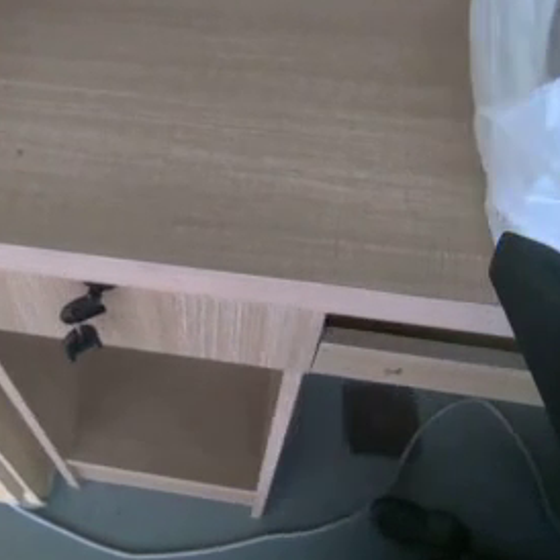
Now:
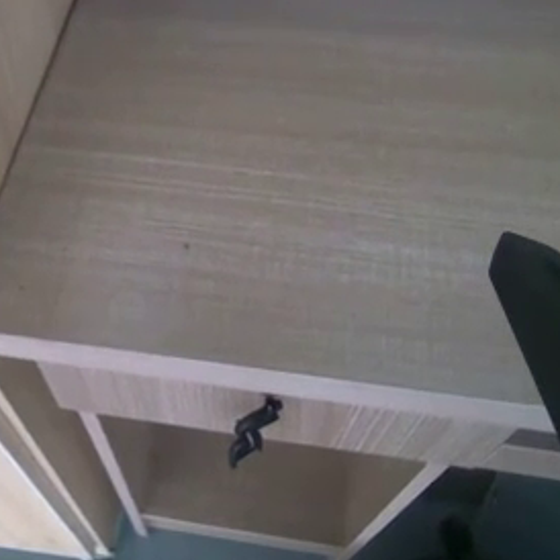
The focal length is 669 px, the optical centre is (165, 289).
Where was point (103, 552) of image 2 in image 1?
[33, 501]
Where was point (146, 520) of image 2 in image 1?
[72, 468]
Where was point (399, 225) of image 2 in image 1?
[213, 134]
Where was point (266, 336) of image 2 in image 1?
[78, 225]
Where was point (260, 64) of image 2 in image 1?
[113, 1]
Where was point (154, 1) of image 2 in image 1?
out of view
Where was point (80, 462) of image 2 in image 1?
out of view
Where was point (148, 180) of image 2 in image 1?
out of view
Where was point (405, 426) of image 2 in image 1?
[231, 323]
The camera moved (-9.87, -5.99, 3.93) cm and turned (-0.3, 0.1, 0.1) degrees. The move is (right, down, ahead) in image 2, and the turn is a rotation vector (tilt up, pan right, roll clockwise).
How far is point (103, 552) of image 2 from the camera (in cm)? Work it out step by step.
Same point in image 1: (33, 501)
Lens distortion: small
With the camera's turn undone = (33, 501) rotated by (0.3, -0.1, -0.1) degrees = (32, 497)
Parallax in x = 32 - 103 = -71 px
Pixels from centre = 32 - 165 = -133 px
Depth = (focal length * move right - pixels from centre * move ahead) / parallax = (669 * (-9.87) - (-133) * 3.93) / (-71) = (-6603.03 - (-522.69)) / (-71) = -6080.34 / (-71) = 85.6 cm
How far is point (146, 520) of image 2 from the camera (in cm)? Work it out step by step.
Same point in image 1: (72, 468)
Lens distortion: small
With the camera's turn undone = (72, 468) rotated by (0.3, -0.1, -0.1) degrees = (71, 464)
Parallax in x = 71 - 146 = -75 px
Pixels from centre = 71 - 165 = -94 px
Depth = (focal length * move right - pixels from centre * move ahead) / parallax = (669 * (-9.87) - (-94) * 3.93) / (-75) = (-6603.03 - (-369.42)) / (-75) = -6233.61 / (-75) = 83.1 cm
